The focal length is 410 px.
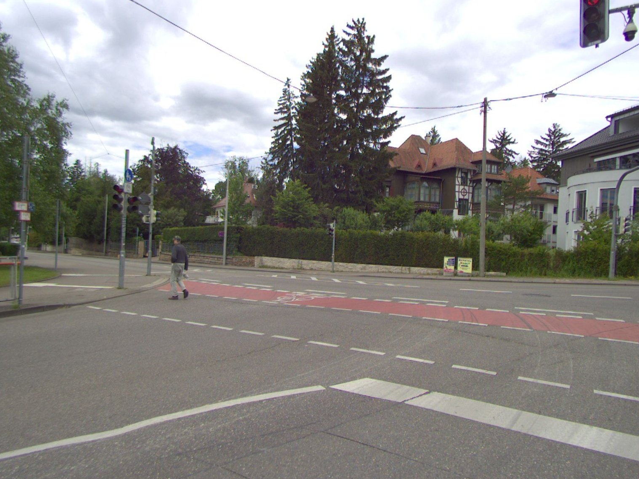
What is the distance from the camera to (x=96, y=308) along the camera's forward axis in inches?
350

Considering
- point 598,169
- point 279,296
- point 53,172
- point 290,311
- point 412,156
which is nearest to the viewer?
point 290,311

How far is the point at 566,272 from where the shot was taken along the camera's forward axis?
24545 mm

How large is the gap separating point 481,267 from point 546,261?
3.78m

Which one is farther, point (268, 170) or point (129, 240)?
point (268, 170)

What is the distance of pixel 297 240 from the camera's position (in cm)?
3139

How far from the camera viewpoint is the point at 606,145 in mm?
35880

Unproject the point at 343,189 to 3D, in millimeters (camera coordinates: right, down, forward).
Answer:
(2363, -4882, 42099)

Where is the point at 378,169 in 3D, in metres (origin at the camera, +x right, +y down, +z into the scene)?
(6.13, -7.09, 44.49)

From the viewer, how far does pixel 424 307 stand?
9.42m

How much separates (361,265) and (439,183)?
95.7 feet

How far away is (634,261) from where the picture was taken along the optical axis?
952 inches

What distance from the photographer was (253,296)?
1100cm

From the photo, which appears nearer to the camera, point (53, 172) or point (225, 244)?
point (53, 172)

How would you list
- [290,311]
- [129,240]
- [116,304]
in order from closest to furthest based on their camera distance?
[290,311]
[116,304]
[129,240]

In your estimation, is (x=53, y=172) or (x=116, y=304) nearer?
(x=116, y=304)

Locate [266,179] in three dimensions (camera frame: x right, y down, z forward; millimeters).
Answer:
(-8043, -8638, 61932)

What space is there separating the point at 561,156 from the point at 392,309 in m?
38.9

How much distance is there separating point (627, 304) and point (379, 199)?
32.6 metres

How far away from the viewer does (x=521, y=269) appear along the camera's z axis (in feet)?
83.3

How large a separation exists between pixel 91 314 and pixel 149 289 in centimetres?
393

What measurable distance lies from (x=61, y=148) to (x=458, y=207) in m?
44.2

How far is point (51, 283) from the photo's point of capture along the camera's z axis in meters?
12.5
